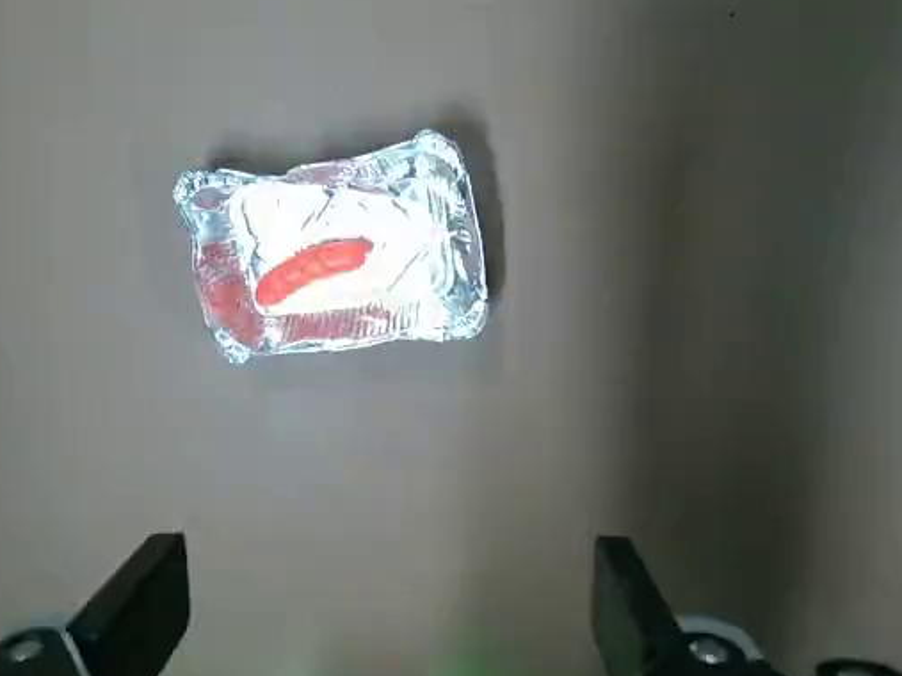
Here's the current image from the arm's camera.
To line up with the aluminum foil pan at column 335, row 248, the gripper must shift left.
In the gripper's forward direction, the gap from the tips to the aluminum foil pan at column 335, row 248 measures 40.8 centimeters.
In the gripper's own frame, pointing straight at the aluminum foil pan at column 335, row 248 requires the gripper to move up.
